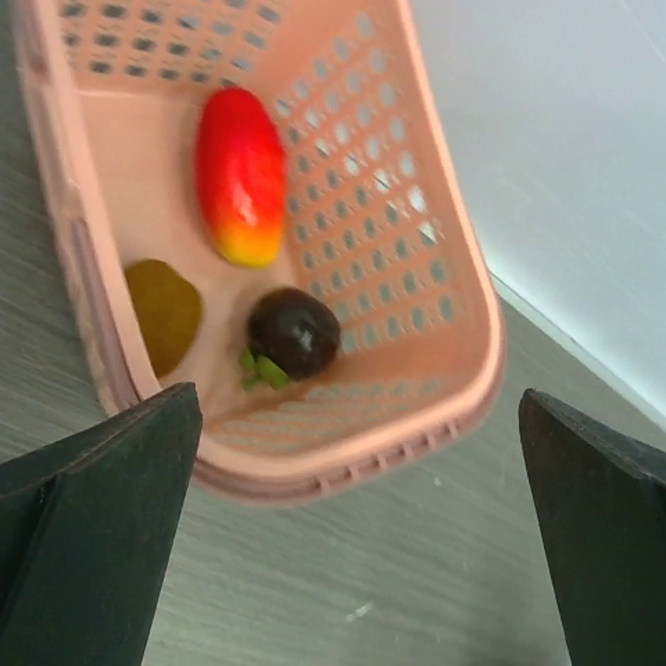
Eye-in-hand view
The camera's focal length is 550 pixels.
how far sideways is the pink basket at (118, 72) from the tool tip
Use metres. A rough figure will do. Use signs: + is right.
-0.16
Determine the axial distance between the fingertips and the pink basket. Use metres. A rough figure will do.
0.27
